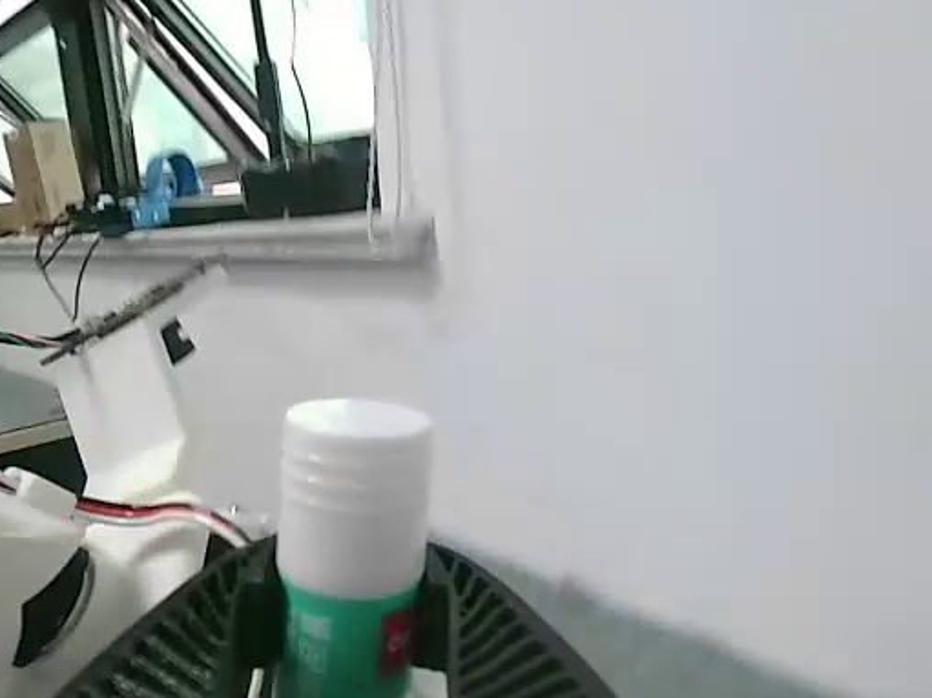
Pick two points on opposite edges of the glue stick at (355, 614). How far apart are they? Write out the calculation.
Actual size ≈ 1.9 cm
Edge pixels: (284, 612), (413, 617)
Size in the image = sqrt((413 - 284)^2 + (617 - 612)^2) = 129 px
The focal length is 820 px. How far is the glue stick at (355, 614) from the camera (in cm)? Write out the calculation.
Depth = focal length * actual size / size in the image = 820 * 1.9 / 129 = 12.1 cm
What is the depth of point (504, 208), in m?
0.584
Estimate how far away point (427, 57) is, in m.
0.599
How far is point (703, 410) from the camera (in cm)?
51.9
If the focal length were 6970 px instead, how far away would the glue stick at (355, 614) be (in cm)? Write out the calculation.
Depth = focal length * actual size / size in the image = 6970 * 1.9 / 129 = 102.7 cm
